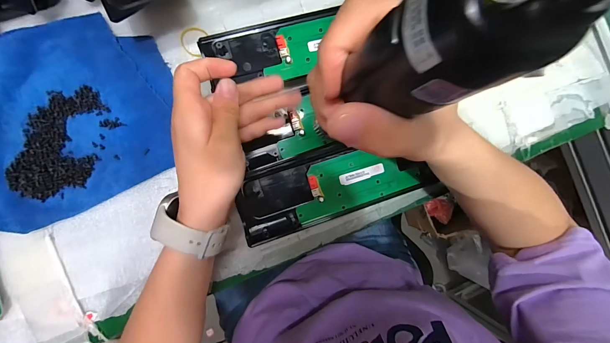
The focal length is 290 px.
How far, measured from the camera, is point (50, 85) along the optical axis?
277 mm

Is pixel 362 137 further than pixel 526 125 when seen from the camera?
No

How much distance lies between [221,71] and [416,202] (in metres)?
0.245

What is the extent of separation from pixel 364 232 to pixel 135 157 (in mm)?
374

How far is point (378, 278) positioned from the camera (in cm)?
40.1

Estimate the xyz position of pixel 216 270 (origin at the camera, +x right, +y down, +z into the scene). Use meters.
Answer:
(-0.091, 0.102, 0.298)

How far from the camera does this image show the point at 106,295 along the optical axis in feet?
0.936

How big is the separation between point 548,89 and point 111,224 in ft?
1.671

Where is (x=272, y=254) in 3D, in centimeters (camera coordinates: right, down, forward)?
(-3.5, 8.9, 31.1)

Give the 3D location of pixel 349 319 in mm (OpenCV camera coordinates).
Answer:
(46, 154, 302)

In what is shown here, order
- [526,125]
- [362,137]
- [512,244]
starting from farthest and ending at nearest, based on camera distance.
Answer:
[526,125]
[512,244]
[362,137]

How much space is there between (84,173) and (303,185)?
0.212 m

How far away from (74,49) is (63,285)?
8.83 inches

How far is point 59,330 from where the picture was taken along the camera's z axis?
279 mm

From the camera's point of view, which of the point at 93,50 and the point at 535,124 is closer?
the point at 93,50

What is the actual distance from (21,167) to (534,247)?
0.480 metres

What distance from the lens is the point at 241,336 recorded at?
1.445 feet

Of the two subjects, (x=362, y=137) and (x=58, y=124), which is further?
(x=58, y=124)

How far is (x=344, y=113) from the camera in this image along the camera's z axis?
0.386 ft

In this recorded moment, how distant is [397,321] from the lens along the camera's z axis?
0.894 feet

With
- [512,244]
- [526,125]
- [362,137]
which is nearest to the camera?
[362,137]

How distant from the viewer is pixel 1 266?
0.268 meters

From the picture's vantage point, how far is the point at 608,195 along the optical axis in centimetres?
40.5
